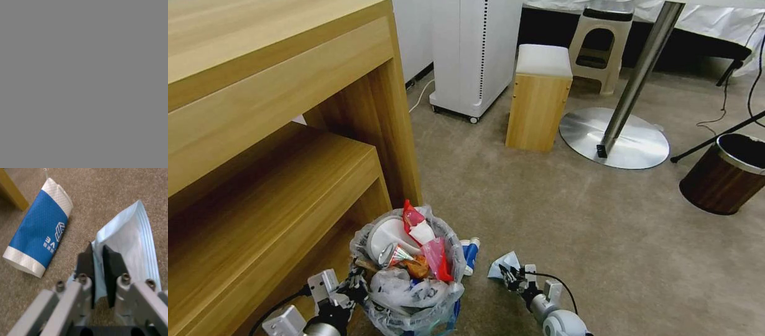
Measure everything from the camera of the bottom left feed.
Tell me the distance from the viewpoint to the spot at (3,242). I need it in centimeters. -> 31.3 centimeters.
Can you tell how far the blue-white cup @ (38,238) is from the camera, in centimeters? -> 18.3 centimeters.
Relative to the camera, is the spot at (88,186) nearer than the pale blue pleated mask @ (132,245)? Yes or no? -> No.
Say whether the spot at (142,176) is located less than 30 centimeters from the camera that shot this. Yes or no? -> Yes.
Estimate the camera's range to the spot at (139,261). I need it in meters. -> 0.132 meters.
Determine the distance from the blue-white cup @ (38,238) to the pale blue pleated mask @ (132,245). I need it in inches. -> 5.5 inches.
